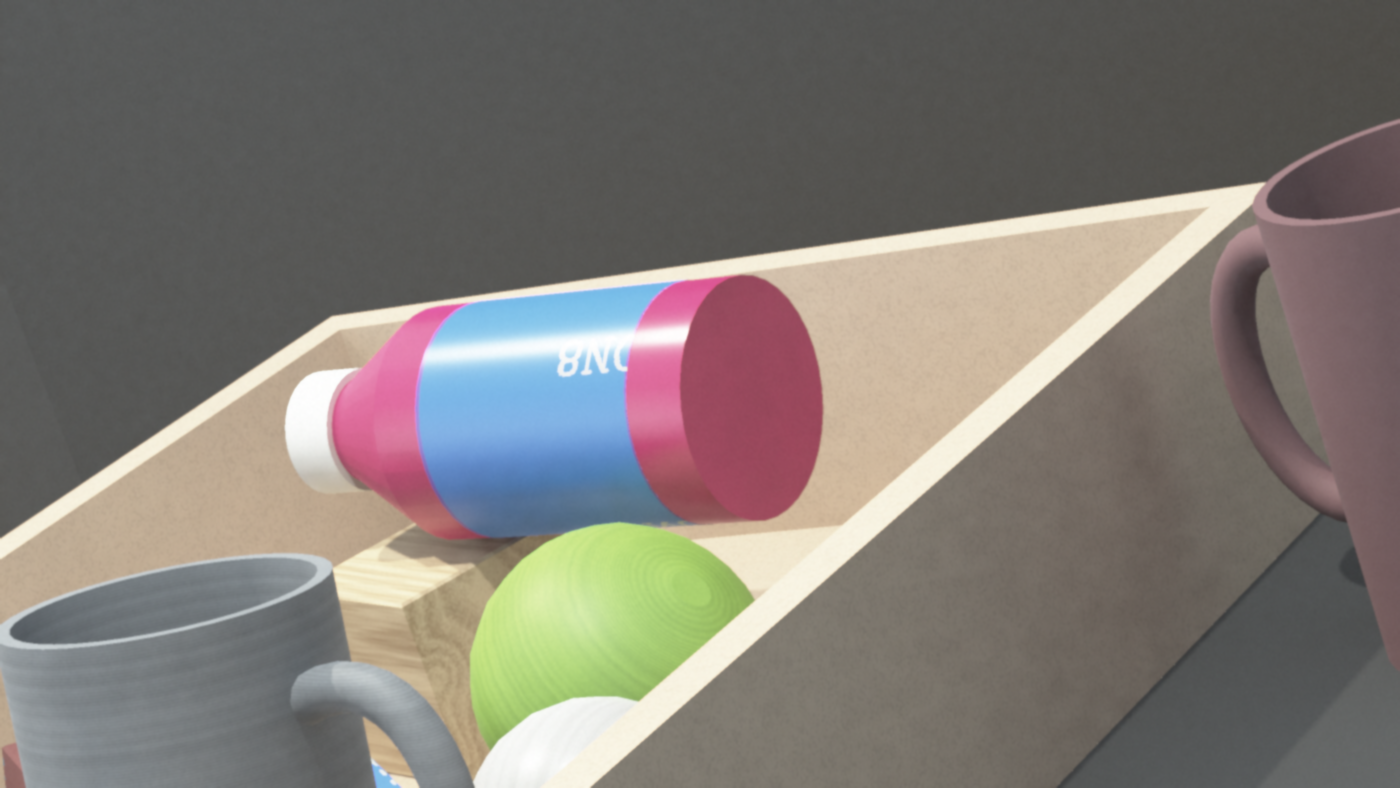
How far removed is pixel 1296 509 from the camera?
40.10 inches

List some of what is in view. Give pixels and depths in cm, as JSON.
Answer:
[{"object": "mug", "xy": [1331, 341], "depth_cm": 88.9}]

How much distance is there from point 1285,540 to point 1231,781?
0.129 metres

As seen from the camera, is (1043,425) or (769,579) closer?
(1043,425)

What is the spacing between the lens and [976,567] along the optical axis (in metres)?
0.907

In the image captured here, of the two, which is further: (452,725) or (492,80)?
(492,80)

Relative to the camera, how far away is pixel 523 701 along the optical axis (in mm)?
936

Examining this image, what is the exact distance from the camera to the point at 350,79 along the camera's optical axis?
61.42 inches

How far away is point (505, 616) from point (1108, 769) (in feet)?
0.443

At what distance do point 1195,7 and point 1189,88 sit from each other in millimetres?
28

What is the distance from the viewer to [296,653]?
2.717 ft

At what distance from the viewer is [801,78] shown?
147.1 cm

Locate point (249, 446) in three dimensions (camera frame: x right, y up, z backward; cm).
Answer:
(-12.0, -1.4, -115.5)

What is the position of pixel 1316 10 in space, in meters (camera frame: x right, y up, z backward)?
(0.195, 0.121, -1.371)

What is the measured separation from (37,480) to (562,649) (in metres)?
1.880

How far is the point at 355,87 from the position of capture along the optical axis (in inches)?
61.44

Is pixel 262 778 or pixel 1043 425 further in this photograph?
pixel 1043 425

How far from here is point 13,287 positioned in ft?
5.501
